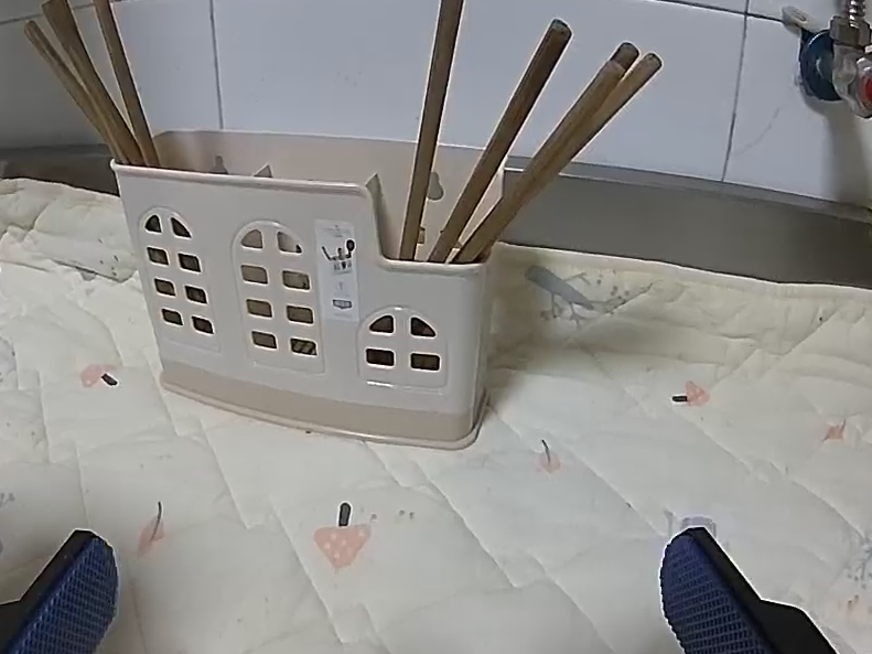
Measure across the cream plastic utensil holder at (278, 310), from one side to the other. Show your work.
Real size ≈ 15.5 cm
Edge pixels: (291, 425), (308, 138)
Size in pixels = √((308 - 291)² + (425 - 138)²) = 288 px
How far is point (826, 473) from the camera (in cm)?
32.0
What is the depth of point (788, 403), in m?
0.366
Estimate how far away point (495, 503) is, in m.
0.321
